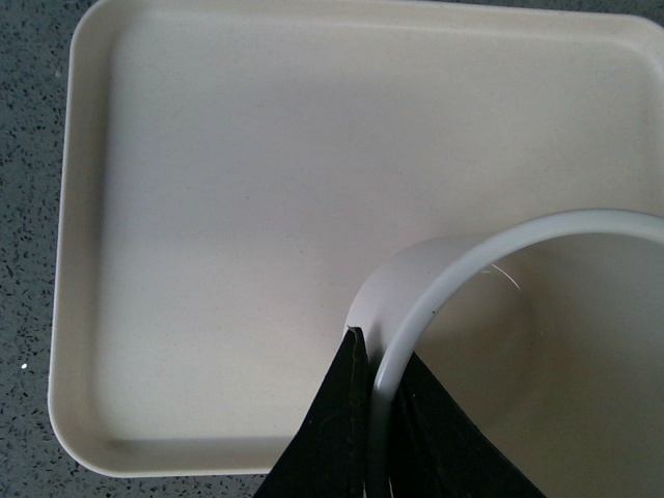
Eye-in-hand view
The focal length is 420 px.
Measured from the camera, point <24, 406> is 0.180 metres away.
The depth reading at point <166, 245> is 0.193 metres.
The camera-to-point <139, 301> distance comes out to 0.189 metres.
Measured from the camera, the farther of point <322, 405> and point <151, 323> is point <151, 323>.
